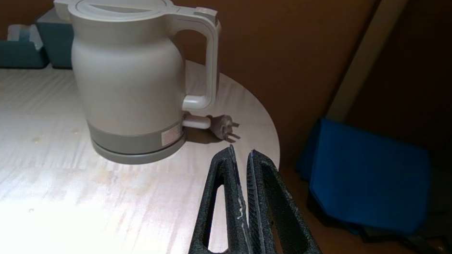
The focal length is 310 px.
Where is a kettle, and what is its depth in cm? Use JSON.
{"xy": [132, 77], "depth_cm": 34.2}
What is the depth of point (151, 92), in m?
0.358
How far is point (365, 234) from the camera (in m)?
0.691
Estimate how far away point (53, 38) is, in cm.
57.9
